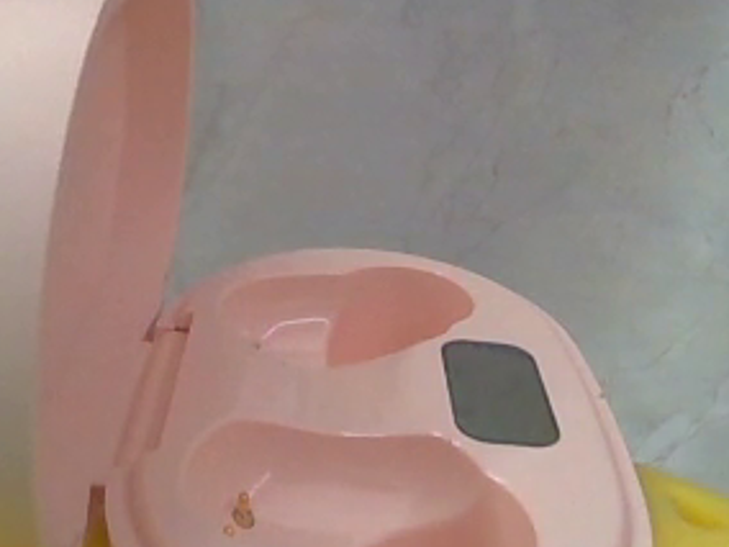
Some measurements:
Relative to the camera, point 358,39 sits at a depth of 556 mm.
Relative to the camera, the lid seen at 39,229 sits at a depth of 53 mm.
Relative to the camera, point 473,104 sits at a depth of 520 mm.
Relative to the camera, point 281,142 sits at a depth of 488 mm.
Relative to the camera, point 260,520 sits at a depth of 74 mm.
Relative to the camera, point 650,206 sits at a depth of 472 mm.
